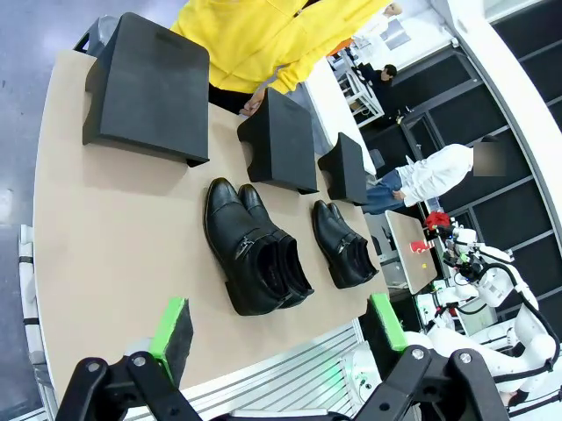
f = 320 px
What is the distance between the camera and the surface at (87, 89) in centimetres?

Looks like 45.3cm.

distance from the surface at (397, 239) to the surface at (487, 217) in centimetres?

Around 249.6cm.

What is the depth value of the surface at (300, 32) in centimetres?

The surface at (300, 32) sits about 78.8cm away.

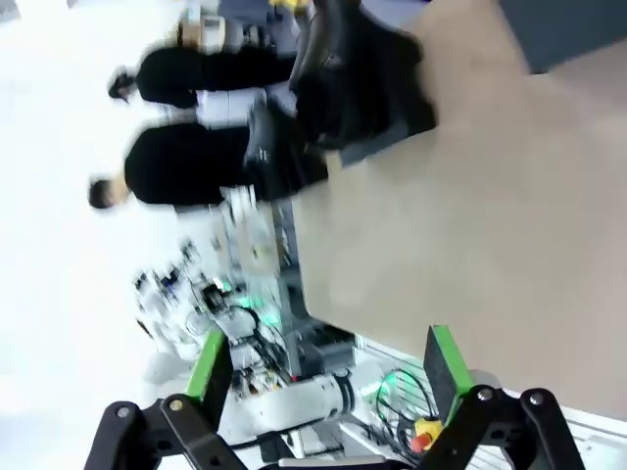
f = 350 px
What is the distance between the camera and the surface at (527, 159) in centimetres?

Looks like 36.4cm.

distance from the surface at (533, 107) to the surface at (527, 159) in centimetres?

Around 6.4cm.

What is the depth value of the surface at (592, 69) in centimetres?

The surface at (592, 69) sits about 25.4cm away.

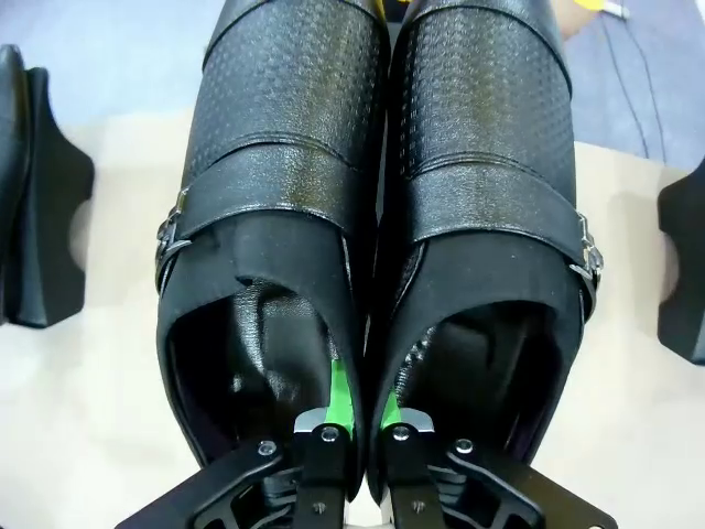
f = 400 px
What is the distance between the camera and the surface at (679, 115) in centimetres?

Looks like 107.0cm.

distance from the surface at (643, 65) to the surface at (529, 52) in centimetres?

Around 160.3cm.

What is the depth value of the surface at (529, 52) in centimetres?

The surface at (529, 52) sits about 10.8cm away.

